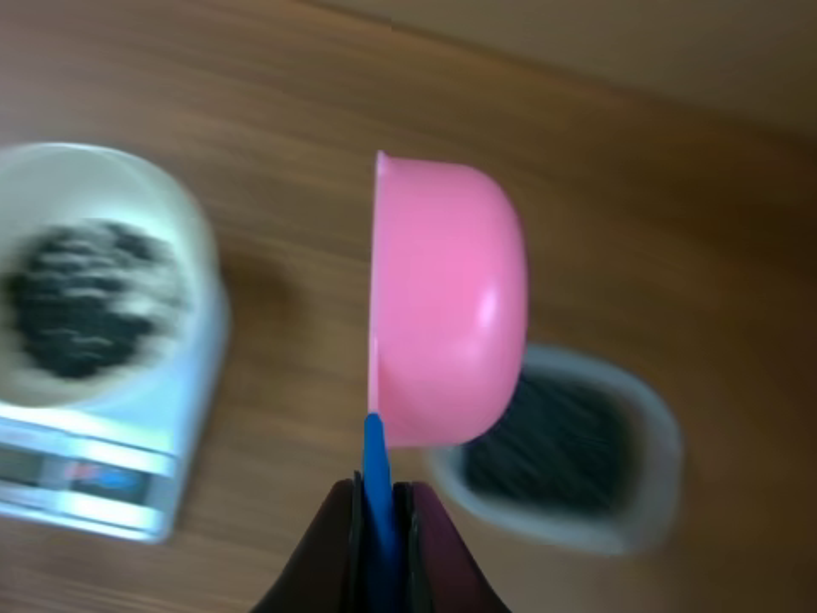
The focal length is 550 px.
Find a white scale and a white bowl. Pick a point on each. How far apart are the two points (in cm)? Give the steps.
White scale: pixel (79, 469), depth ≈ 38.1 cm
White bowl: pixel (34, 188), depth ≈ 36.7 cm
Difference across the image ≈ 19.4 cm
Depth difference = 38.1 - 36.7 = 1.4 cm
Total distance = sqrt(difference across the image^2 + depth difference^2) = sqrt(19.4^2 + 1.4^2) = 19.5 cm
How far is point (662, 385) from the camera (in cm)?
47.0
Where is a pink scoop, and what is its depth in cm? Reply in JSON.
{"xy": [450, 269], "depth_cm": 11.6}
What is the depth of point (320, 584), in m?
0.06
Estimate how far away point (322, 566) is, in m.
0.06
